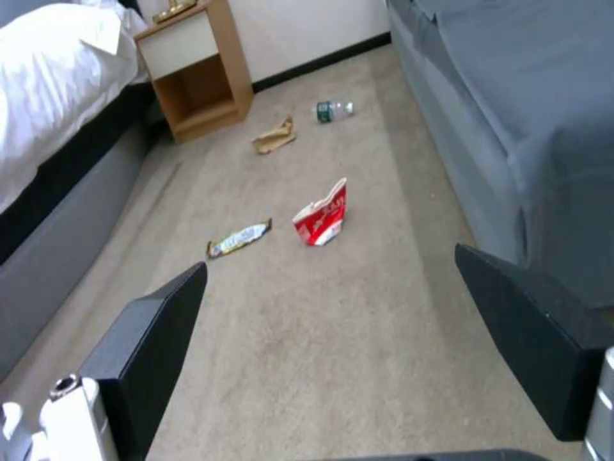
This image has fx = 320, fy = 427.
Compare the depth of the surface at (592, 166) and the surface at (261, 330). Which is farther?
Options: the surface at (261, 330) | the surface at (592, 166)
Answer:
the surface at (261, 330)
For my depth test, please say which of the surface at (135, 414) and the surface at (585, 272) is the farther object.
Options: the surface at (135, 414) | the surface at (585, 272)
Answer:
the surface at (585, 272)
What's the range from the camera to the surface at (417, 226)?
Options: 76.1cm | 112.9cm
Answer:
76.1cm
What distance separates the surface at (304, 237) from the camera?
Options: 83.2cm | 46.0cm
Answer:
83.2cm
Let me know the depth of the surface at (231, 371).
Options: 34.1cm | 124.6cm | 65.2cm
Answer:
65.2cm
What's the distance between the surface at (231, 371) and the surface at (585, 272)?
Options: 59.9cm | 15.1cm | 30.1cm
Answer:
59.9cm
What's the as-the-crow-flies distance from the surface at (304, 237) to the surface at (592, 166)?
Options: 188.0cm | 86.8cm | 58.9cm | 127.7cm
Answer:
58.9cm
